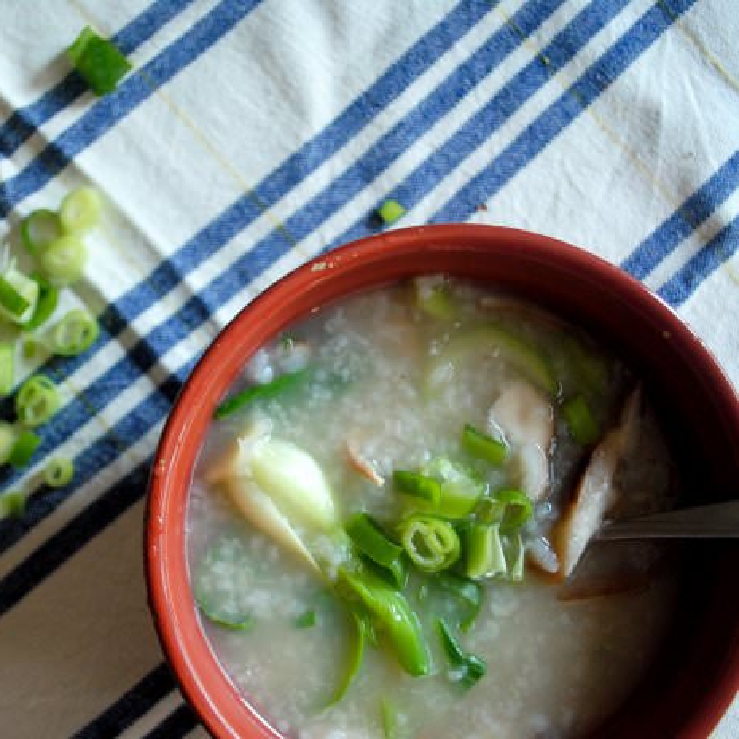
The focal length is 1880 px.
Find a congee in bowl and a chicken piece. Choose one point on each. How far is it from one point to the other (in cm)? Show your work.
Congee in bowl: at (432, 532), depth ≈ 41.7 cm
Chicken piece: at (596, 488), depth ≈ 42.3 cm
Gap in the image plane ≈ 3.9 cm
Depth gap = 42.3 - 41.7 = 0.6 cm
Total distance = √(gap in the image plane² + depth gap²) = √(3.9² + 0.6²) = 3.9 cm
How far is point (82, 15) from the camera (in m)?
0.461
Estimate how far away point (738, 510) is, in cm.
40.7
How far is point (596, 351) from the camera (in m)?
0.433
